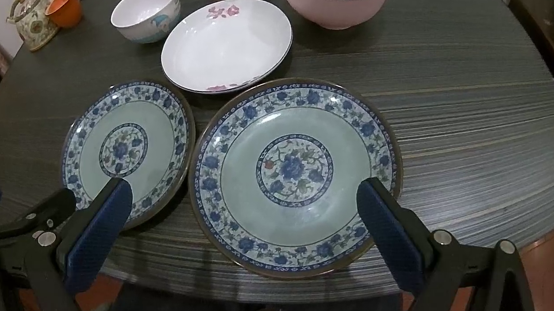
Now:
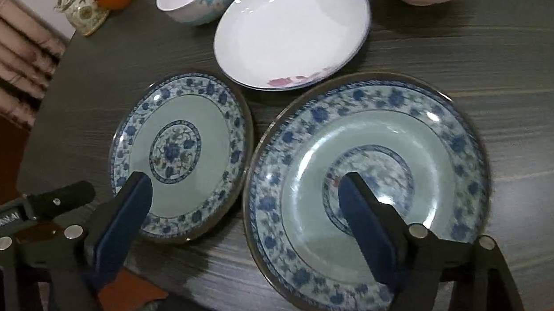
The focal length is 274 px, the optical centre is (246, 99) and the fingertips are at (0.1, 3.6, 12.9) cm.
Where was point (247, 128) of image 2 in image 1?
[189, 124]
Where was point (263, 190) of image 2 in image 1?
[206, 173]
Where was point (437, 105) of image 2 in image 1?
[347, 100]
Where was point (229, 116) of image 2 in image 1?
[173, 117]
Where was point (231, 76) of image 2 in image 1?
[176, 83]
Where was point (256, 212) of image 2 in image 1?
[201, 192]
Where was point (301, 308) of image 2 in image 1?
[250, 271]
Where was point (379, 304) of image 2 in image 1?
[319, 260]
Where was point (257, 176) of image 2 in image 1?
[200, 162]
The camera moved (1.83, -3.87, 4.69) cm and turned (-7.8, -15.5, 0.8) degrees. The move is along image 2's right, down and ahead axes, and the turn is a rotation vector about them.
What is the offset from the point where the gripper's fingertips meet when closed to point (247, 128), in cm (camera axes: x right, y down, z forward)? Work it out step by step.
In image 1: (189, 124)
Lens distortion: small
Without the rotation = (189, 124) rotated by (7.8, 15.5, -0.8) degrees = (264, 87)
Parallax in y = 87 - 128 = -41 px
Pixels from centre = 87 - 99 = -12 px
Depth = (focal length * move down - pixels from centre * move ahead) / parallax = (274 * (-3.87) - (-12) * 4.69) / (-41) = (-1060.38 - (-56.28)) / (-41) = -1004.1 / (-41) = 24.5 cm
Right of the camera = (x - centre x) * depth / focal length = (247 - 246) * 24.5 / 274 = 0.1 cm
Down from the camera = (y - centre y) * depth / focal length = (128 - 99) * 24.5 / 274 = 2.6 cm
From the fingertips = (right, down, depth) - fingertips = (0.1, 2.6, 24.5) - (0.1, 3.6, 12.9) = (0.0, -1.0, 11.6) cm
Would closing now pinch that exact spot? no
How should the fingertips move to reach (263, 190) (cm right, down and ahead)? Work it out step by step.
In image 1: (206, 173)
Lens distortion: small
Without the rotation = (206, 173) rotated by (7.8, 15.5, -0.8) degrees = (282, 134)
Parallax in y = 134 - 190 = -56 px
Pixels from centre = 134 - 99 = 35 px
Depth = (focal length * move down - pixels from centre * move ahead) / parallax = (274 * (-3.87) - 35 * 4.69) / (-56) = (-1060.38 - 164.15) / (-56) = -1224.53 / (-56) = 21.9 cm
Right of the camera ≈ 1.4 cm
Down from the camera ≈ 7.5 cm
From the fingertips = (right, down, depth) - fingertips = (1.4, 7.5, 21.9) - (0.1, 3.6, 12.9) = (1.3, 3.9, 9.0) cm
Would closing now pinch that exact spot? no
